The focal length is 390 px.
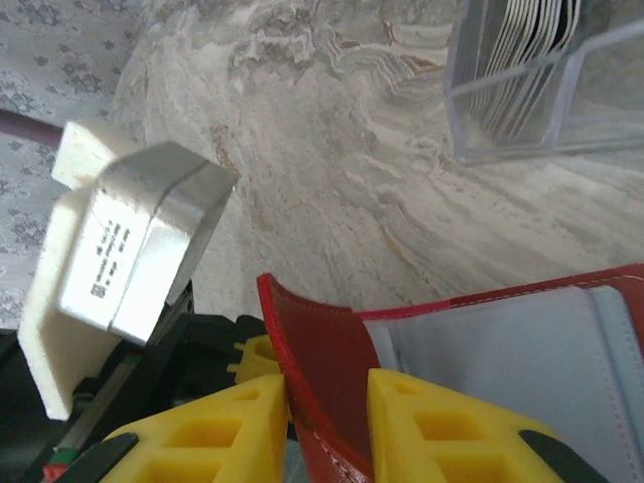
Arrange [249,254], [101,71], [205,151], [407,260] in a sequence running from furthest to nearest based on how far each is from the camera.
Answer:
[101,71], [205,151], [249,254], [407,260]

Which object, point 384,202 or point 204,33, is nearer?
point 384,202

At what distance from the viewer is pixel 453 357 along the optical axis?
128 mm

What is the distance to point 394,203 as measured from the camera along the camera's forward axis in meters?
0.167

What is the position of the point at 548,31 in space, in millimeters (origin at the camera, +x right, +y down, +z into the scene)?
(48, -45, 83)

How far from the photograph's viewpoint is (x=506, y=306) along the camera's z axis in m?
0.119

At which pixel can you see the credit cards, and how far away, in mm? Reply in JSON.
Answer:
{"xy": [528, 51], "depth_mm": 87}

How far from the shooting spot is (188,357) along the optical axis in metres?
0.129

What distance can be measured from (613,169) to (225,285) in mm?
201

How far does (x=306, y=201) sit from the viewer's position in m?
0.207

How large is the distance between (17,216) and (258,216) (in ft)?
1.494

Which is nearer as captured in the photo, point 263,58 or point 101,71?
point 263,58

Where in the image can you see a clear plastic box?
(523, 132)

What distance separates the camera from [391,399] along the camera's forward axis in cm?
7.5

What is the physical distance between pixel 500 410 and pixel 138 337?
8.2cm

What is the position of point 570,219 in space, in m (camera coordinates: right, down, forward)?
(0.076, -0.007, 0.119)

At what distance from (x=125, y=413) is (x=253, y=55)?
0.249m

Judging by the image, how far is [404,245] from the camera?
159mm

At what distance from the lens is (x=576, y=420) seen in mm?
103
